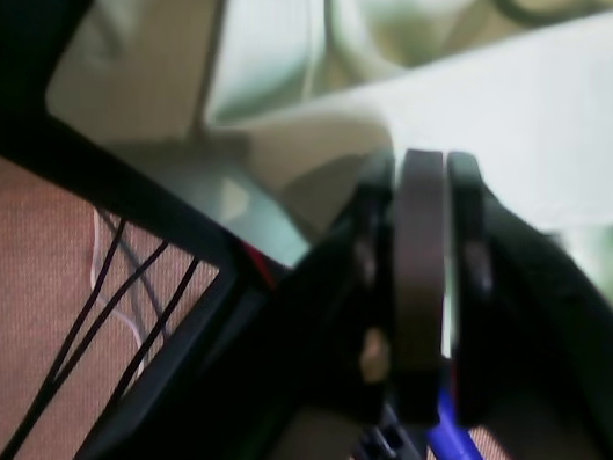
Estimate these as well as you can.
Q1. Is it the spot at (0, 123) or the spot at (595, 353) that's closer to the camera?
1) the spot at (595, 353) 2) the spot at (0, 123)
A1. 1

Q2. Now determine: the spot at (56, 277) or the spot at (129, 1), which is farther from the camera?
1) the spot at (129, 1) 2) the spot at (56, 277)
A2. 2

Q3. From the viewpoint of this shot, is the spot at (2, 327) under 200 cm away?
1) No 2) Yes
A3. 2

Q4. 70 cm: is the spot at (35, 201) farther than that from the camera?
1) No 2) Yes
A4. 2

